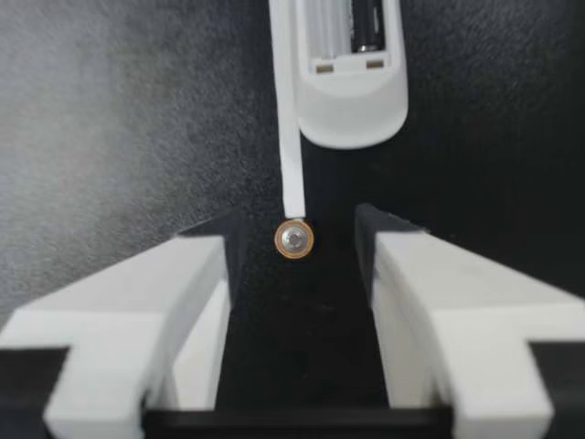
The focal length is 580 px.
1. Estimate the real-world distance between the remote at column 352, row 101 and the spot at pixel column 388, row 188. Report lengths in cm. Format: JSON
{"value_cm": 4.3}
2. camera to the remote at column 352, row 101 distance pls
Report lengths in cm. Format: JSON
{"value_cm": 23.3}
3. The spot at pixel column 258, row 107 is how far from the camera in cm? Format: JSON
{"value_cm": 25.6}
